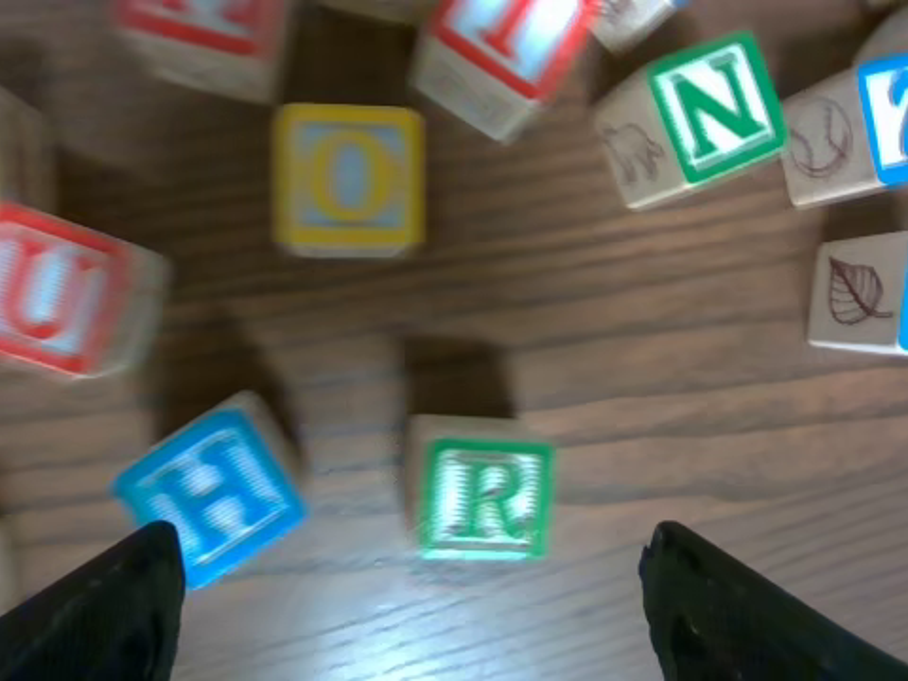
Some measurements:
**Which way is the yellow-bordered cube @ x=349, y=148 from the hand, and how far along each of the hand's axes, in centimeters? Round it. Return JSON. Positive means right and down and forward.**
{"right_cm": -1, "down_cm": -5, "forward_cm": 7}

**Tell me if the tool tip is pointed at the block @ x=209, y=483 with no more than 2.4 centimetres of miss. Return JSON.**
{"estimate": false}

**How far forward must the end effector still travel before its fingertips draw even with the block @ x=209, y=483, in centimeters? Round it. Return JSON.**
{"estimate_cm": 3}

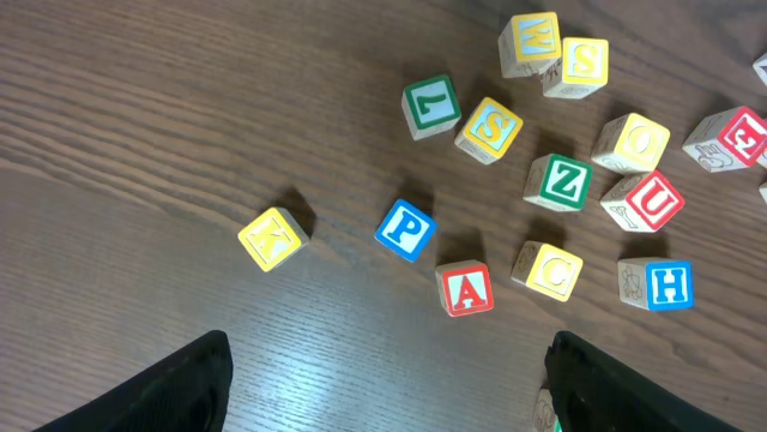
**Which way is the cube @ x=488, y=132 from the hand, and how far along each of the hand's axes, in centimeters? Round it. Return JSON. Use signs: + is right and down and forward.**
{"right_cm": 7, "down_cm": -1, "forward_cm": 18}

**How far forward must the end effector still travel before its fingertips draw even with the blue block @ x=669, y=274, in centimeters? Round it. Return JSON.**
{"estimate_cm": 14}

